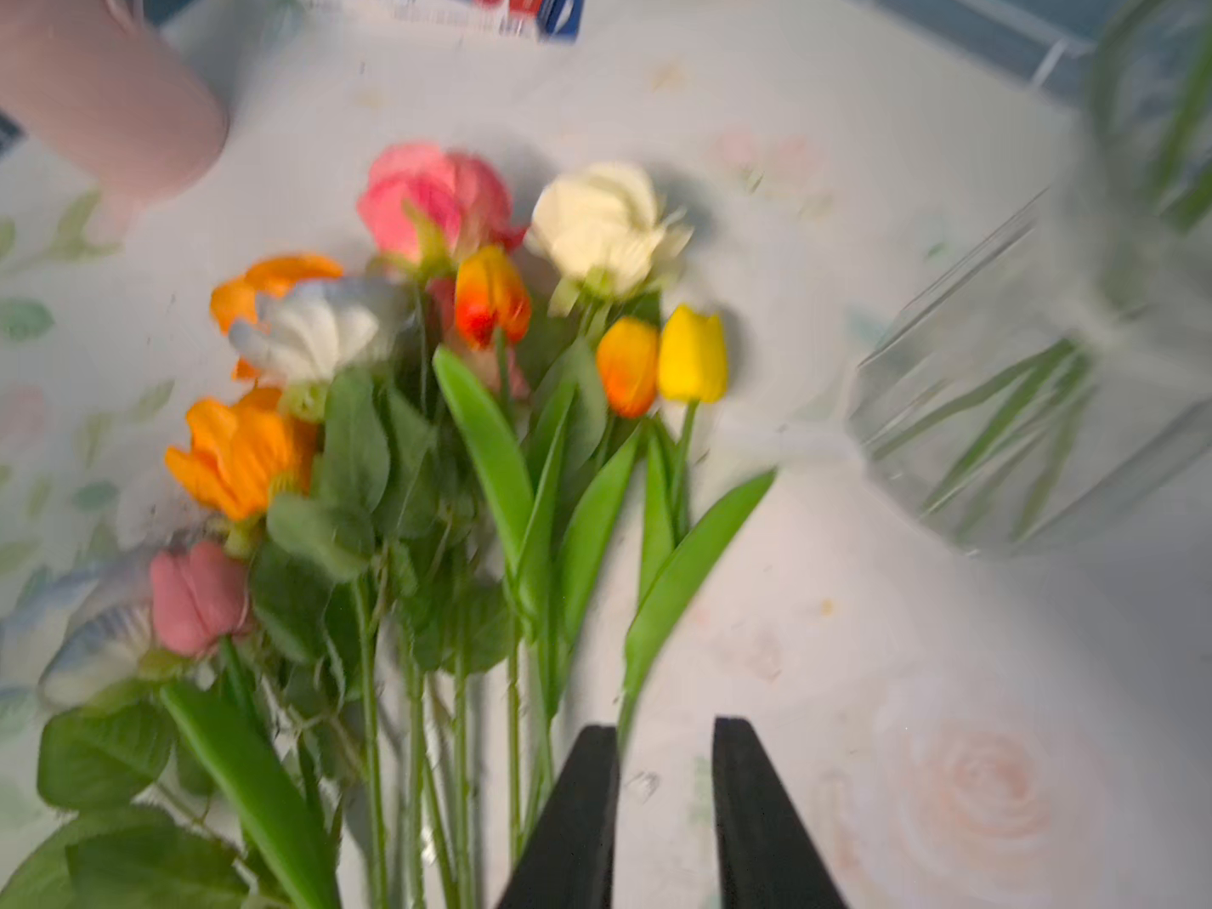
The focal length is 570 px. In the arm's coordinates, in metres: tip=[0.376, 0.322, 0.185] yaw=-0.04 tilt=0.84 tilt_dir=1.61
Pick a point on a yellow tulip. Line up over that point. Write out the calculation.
Yellow tulip: at (690, 340)
Where the gripper would land: (685, 693)
Error right in the picture ≈ 0.006 m
Error up in the picture ≈ 0.135 m
Picture right, in the arm's axes = (cos(yaw), sin(yaw)) = (cos(-0.04), sin(-0.04)) = (0.999, -0.040)
Picture up, in the arm's axes = (-sin(yaw), cos(yaw)) = (0.040, 0.999)
Move = error right * picture right + error up * picture up = 0.006 * (0.999, -0.040) + 0.135 * (0.040, 0.999) = (0.011, 0.135) m
Target = tip + move = (0.376, 0.322) + (0.011, 0.135) = (0.387, 0.457) m
Distance to move = sqrt(0.011^2 + 0.135^2) = 0.135 m
Lined up to begin with (within 0.02 m)? 0.135 >= 0.02, so no
